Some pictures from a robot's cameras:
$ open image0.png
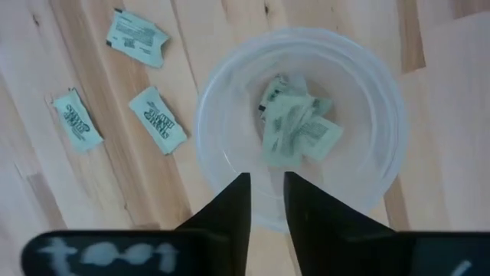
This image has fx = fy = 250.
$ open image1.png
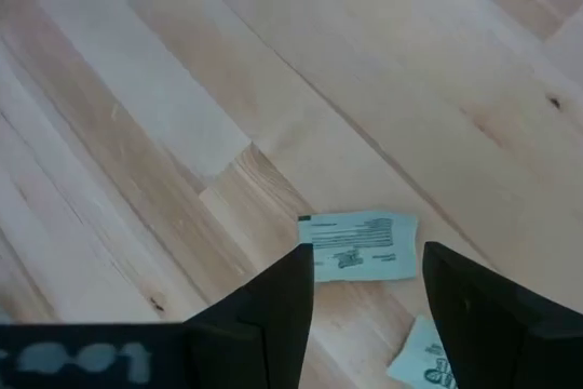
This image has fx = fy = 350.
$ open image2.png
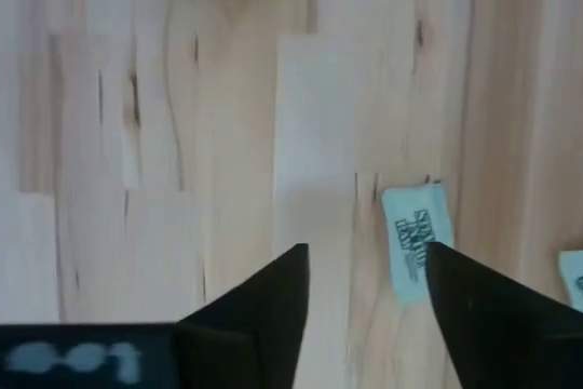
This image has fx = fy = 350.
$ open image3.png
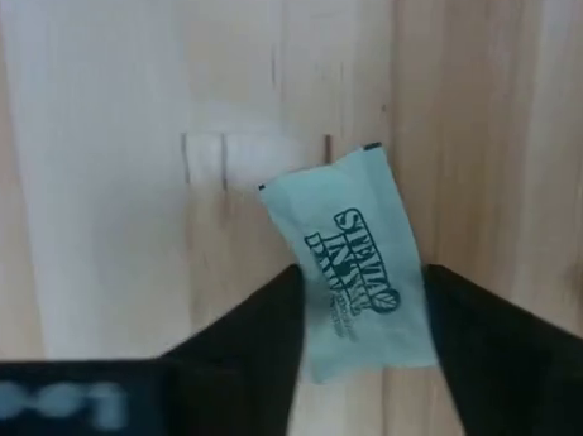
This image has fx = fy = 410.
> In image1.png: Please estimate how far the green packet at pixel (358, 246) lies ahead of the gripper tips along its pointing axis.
Approx. 5.8 centimeters.
